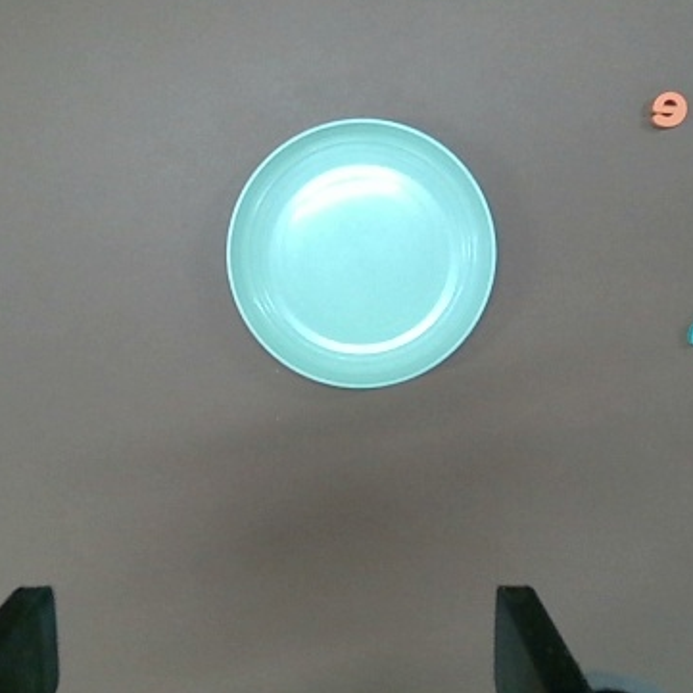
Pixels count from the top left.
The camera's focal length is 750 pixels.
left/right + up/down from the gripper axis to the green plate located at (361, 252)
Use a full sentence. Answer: In the tool frame, pointing the fingers straight at the green plate located at (361, 252) calls for a shift of 1.5 inches to the right and 3.1 inches up.
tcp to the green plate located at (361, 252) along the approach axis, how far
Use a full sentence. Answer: In the pointing direction, the distance still to close between the jaws and the green plate located at (361, 252) is 16.0 inches.
